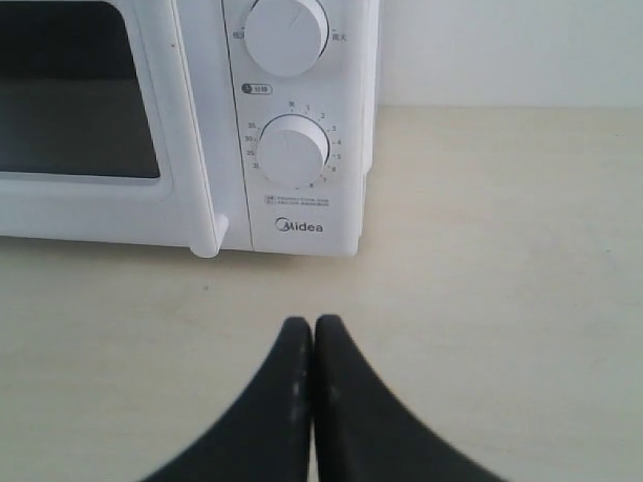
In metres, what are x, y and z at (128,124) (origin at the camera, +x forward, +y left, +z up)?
(0.344, 0.130, 0.079)

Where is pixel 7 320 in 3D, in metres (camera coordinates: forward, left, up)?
(0.365, 0.219, -0.055)

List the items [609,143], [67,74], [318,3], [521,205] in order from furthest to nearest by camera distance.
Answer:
[609,143]
[521,205]
[67,74]
[318,3]

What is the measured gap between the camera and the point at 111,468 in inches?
10.89

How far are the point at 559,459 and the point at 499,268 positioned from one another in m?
0.148

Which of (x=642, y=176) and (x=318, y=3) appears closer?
(x=318, y=3)

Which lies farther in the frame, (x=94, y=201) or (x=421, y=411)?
(x=94, y=201)

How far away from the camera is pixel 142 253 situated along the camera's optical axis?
1.369ft

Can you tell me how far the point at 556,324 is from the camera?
1.134 ft

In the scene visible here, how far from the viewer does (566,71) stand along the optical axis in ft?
1.905

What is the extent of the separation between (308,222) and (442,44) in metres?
0.336

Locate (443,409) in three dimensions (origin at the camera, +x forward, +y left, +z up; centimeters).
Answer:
(29.9, -6.8, -9.4)

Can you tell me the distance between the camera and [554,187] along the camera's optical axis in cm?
47.8

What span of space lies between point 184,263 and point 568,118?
456 millimetres

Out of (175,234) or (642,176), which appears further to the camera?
(642,176)

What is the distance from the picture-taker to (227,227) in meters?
0.378

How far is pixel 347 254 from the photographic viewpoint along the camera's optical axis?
14.97 inches

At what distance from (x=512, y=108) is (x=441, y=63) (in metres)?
0.103

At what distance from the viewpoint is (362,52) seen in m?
0.293

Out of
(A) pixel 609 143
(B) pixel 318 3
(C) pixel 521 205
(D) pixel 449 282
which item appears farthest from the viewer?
(A) pixel 609 143

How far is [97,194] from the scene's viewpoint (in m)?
0.358

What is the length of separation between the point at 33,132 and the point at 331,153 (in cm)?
20.7

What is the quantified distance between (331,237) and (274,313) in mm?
67
